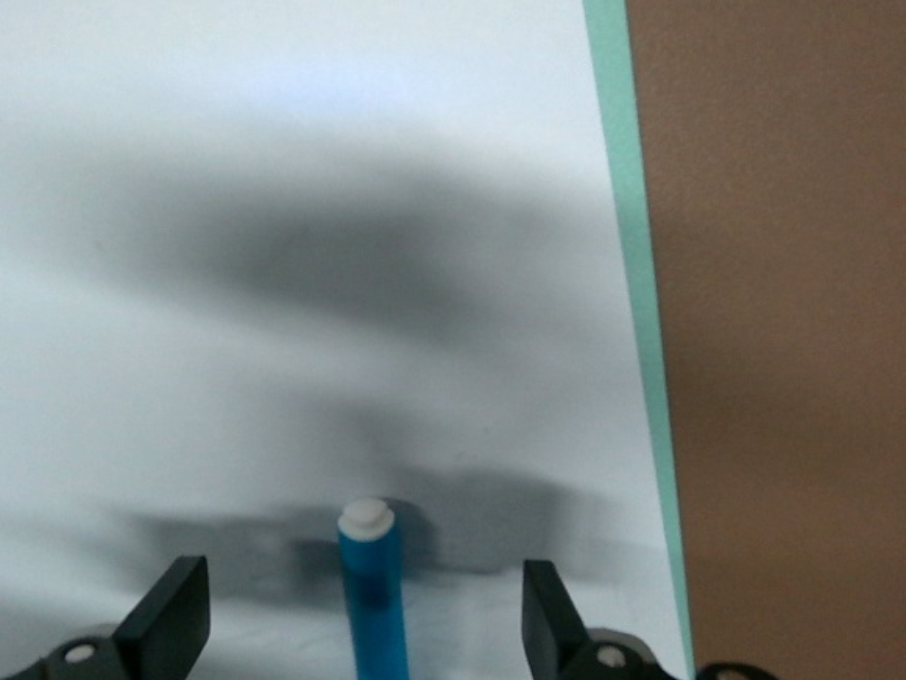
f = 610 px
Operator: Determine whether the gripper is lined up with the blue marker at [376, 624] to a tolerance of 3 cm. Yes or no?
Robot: yes
